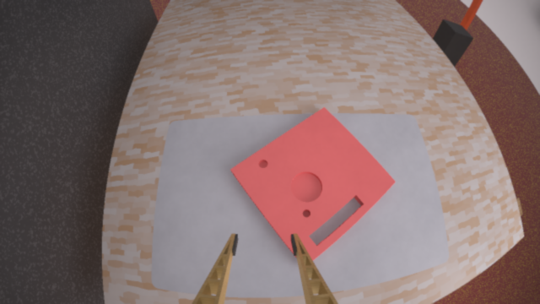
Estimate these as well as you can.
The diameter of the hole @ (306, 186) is 1.7 inches.
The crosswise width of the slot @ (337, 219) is 0.7 inches.
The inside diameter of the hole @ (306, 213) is 0.4 inches.
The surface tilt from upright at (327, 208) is 90 deg.
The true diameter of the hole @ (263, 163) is 0.5 inches.
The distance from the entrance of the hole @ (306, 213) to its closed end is 0.4 inches.
